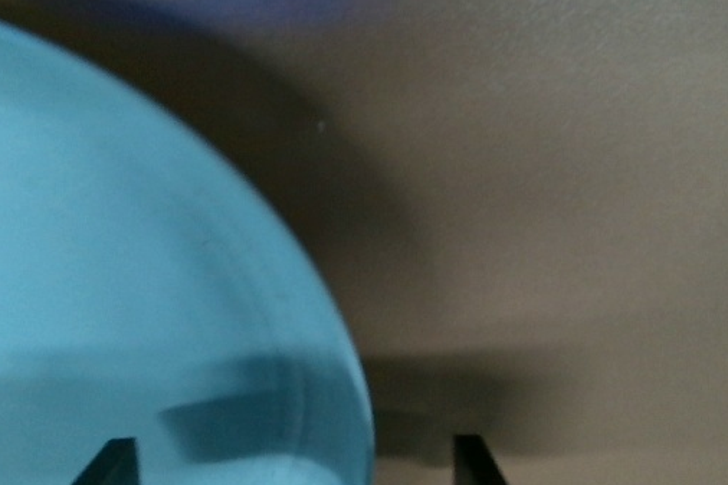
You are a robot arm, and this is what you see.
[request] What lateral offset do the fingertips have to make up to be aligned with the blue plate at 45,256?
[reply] Just about 2.3 inches left.
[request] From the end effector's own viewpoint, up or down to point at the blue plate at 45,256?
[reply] Should be up.
